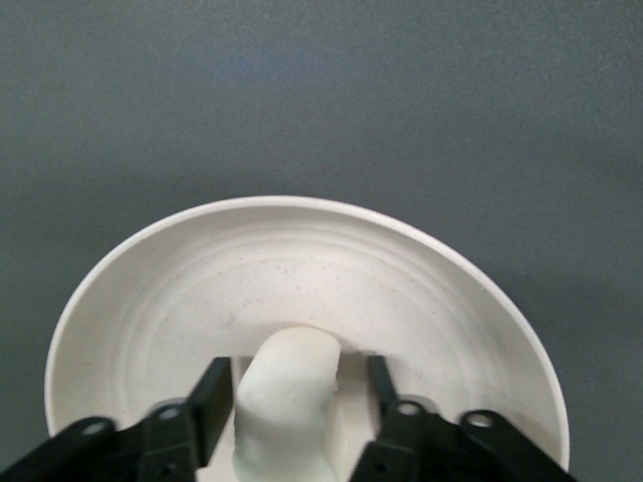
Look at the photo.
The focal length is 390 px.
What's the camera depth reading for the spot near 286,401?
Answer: 12.9 cm
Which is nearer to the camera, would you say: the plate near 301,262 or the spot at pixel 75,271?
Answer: the plate near 301,262
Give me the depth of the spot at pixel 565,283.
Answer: 14.8 cm
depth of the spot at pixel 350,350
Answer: 16.2 cm
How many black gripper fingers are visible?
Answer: Two fingers
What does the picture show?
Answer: Two black gripper fingers are on either side of a smooth, whitish, rounded object over a white round plate on a plain grey surface.
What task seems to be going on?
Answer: A gripper seems to be picking up a pale, rounded object from a plate or placing it there.
